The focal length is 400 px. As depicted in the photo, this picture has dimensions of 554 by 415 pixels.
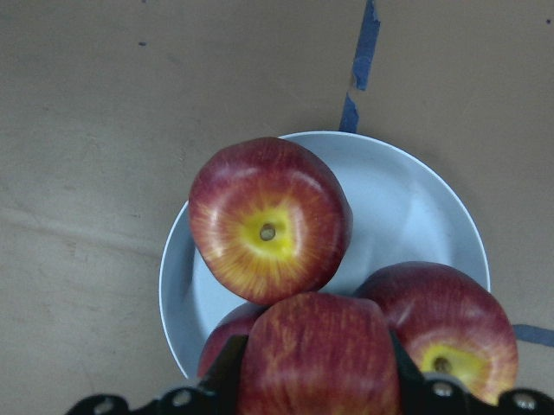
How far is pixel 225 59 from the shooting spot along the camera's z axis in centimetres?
23.3

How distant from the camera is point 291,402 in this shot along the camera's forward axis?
0.115m

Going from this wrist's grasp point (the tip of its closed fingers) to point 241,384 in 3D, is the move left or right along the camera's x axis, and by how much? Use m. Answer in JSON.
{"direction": "left", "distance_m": 0.023}

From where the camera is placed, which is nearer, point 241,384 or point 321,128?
point 241,384

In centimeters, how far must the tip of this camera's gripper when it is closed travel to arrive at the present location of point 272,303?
2.7

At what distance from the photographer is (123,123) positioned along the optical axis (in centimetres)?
24.1

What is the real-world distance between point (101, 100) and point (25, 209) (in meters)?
0.085

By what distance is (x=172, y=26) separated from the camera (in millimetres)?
233

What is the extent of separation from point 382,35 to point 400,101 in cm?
3.8

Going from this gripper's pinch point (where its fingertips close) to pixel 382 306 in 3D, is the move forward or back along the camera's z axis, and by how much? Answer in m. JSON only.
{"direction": "forward", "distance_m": 0.023}

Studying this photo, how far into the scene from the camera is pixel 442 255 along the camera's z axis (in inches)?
9.15

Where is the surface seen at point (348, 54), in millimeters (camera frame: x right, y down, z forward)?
(39, -87, 227)

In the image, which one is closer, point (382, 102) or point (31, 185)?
point (382, 102)

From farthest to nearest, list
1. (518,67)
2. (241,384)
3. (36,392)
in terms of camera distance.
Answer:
1. (36,392)
2. (518,67)
3. (241,384)

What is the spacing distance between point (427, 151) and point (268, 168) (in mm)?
110

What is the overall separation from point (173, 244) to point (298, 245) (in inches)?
3.52

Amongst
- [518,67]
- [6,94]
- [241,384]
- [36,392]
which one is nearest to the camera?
[241,384]

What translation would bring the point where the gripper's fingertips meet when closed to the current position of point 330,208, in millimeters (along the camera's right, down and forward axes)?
(10, -57, 9)

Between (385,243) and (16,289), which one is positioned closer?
(385,243)

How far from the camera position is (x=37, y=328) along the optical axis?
260 millimetres

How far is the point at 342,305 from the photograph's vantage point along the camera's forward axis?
0.446 feet

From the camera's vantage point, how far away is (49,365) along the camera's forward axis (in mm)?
262

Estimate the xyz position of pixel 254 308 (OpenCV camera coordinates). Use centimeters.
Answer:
(-1.3, 5.3, 21.1)

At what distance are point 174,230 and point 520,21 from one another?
0.730ft

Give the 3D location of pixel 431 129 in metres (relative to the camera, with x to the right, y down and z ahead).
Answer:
(0.087, -0.045, 0.229)

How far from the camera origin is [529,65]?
22.1cm

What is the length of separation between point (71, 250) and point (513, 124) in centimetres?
27.3
